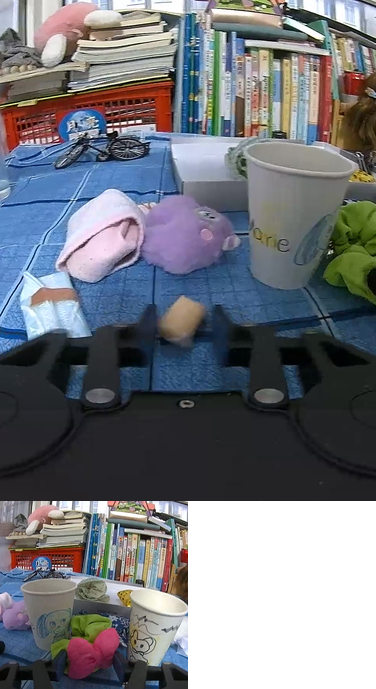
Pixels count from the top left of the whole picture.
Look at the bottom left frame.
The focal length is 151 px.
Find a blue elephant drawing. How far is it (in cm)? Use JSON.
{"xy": [58, 623], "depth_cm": 18.9}
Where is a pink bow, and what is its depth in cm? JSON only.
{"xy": [92, 652], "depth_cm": 12.9}
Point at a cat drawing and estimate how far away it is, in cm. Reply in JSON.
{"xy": [141, 644], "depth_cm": 17.0}
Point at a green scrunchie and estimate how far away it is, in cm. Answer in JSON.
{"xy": [89, 625], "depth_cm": 18.0}
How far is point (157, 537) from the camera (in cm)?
50.7
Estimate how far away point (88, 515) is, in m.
0.542
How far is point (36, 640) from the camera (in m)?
0.207
